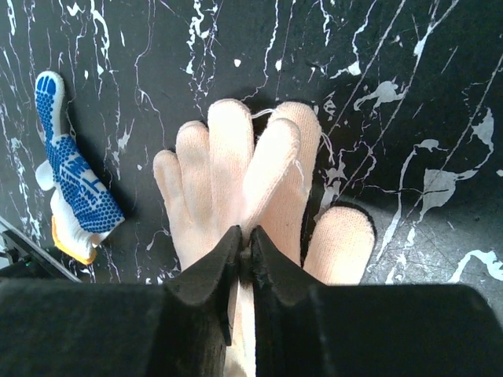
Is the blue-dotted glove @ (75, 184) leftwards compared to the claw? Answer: Yes
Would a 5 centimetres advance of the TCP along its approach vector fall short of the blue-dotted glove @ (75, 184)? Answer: Yes
